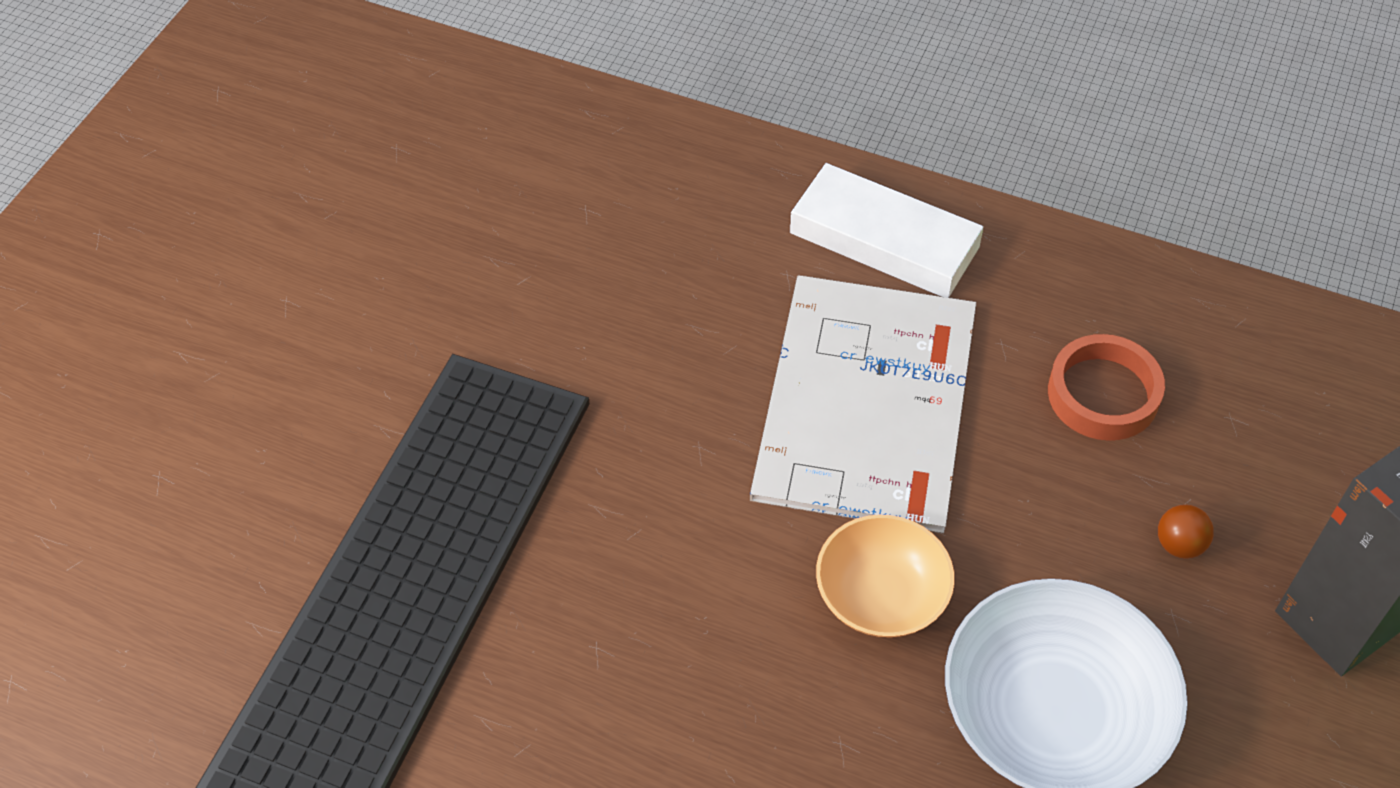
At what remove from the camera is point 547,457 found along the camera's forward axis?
53.90 inches

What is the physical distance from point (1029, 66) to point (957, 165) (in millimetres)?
258

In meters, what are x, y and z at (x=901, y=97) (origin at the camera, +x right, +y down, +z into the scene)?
(0.326, -0.480, 2.663)

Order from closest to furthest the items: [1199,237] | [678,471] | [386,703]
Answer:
[386,703] → [678,471] → [1199,237]

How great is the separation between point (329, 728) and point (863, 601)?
421 millimetres

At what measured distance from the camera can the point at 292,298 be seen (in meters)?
1.486

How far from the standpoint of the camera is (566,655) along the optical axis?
128.1 centimetres

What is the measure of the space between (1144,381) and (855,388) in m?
0.250

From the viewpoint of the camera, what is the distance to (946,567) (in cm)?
129.0

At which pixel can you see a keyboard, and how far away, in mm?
(402,587), 1297 mm

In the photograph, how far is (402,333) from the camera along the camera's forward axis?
1462 mm

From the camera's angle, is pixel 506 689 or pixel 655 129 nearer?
pixel 506 689

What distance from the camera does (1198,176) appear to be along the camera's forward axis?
8.395 ft

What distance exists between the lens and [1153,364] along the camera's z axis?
140.5 centimetres

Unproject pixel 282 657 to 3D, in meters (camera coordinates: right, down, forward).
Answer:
(-0.320, 0.202, 1.264)

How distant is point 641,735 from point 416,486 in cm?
28.3

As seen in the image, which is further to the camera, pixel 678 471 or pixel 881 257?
pixel 881 257

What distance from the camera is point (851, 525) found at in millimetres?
1309
